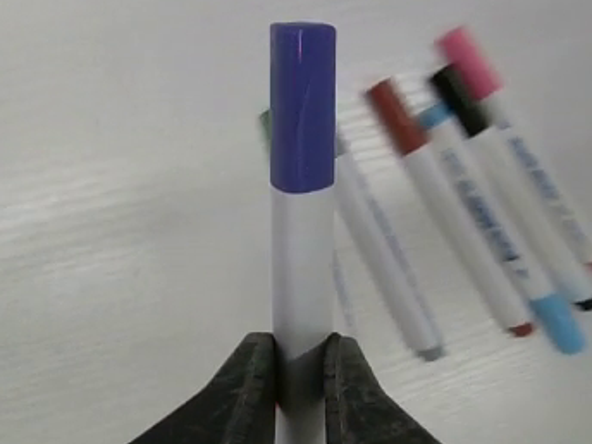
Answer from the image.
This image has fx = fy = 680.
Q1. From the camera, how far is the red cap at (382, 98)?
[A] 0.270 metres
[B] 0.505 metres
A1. A

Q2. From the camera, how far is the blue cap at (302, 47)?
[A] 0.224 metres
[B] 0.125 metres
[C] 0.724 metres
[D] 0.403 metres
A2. B

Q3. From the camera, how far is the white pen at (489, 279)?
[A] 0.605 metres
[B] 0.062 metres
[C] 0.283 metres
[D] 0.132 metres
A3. C

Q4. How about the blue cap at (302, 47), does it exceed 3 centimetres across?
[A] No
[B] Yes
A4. A

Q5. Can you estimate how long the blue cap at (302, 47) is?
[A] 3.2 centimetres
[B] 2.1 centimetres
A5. A

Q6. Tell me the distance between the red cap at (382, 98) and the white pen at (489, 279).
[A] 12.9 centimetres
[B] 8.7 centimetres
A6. B

